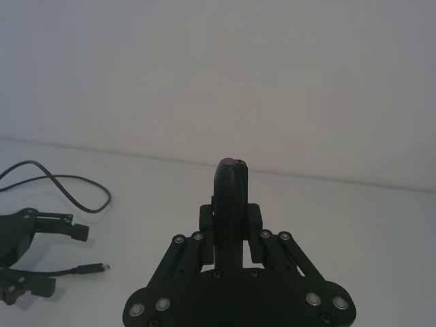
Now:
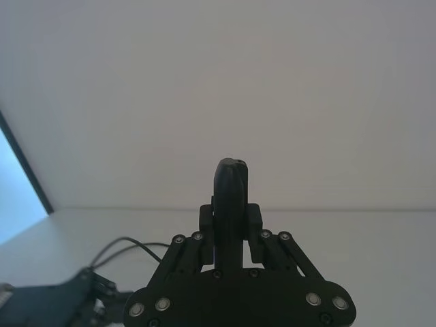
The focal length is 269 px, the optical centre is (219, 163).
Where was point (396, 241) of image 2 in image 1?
[309, 201]
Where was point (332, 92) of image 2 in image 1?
[284, 53]
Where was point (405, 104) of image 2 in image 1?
[343, 79]
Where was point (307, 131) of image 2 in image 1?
[254, 88]
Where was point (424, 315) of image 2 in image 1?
[317, 255]
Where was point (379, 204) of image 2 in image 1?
[303, 171]
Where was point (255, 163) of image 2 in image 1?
[198, 112]
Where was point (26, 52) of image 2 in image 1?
out of view
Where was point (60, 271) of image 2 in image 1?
out of view
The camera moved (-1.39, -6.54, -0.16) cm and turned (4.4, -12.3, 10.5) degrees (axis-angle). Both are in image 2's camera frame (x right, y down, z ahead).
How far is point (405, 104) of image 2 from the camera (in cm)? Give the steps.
Match in image 1: (343, 79)
Lens distortion: small
With the camera's turn undone = (343, 79) rotated by (-4.4, 12.3, -10.5) degrees = (399, 63)
Shift in y = 63 - 104 = -41 px
Pixels from centre = 63 - 163 = -100 px
Depth = (focal length · move down - pixels from centre · move ahead) / shift = (269 · (-6.54) - (-100) · (-0.16)) / (-41) = (-1759.26 - 16) / (-41) = -1775.26 / (-41) = 43.3 cm
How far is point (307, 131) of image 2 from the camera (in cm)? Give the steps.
Match in image 1: (254, 88)
Lens distortion: small
With the camera's turn undone = (254, 88) rotated by (-4.4, 12.3, -10.5) degrees = (301, 96)
Shift in y = 96 - 131 = -35 px
Pixels from centre = 96 - 163 = -67 px
Depth = (focal length · move down - pixels from centre · move ahead) / shift = (269 · (-6.54) - (-67) · (-0.16)) / (-35) = (-1759.26 - 10.72) / (-35) = -1769.98 / (-35) = 50.6 cm
